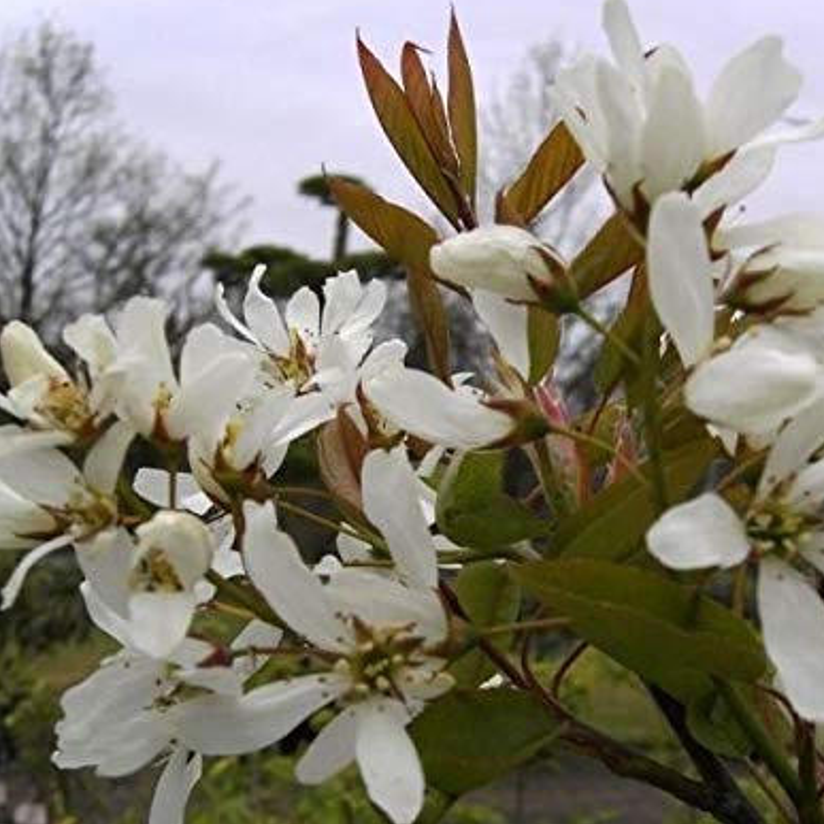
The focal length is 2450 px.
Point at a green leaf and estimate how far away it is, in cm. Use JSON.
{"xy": [648, 622], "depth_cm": 22.8}
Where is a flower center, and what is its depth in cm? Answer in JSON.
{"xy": [382, 658], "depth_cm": 23.3}
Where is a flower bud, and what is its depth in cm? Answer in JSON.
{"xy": [820, 271], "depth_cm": 23.2}
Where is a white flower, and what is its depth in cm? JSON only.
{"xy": [363, 637], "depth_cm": 23.3}
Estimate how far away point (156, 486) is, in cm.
27.4
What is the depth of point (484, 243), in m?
0.24
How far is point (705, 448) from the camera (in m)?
0.24
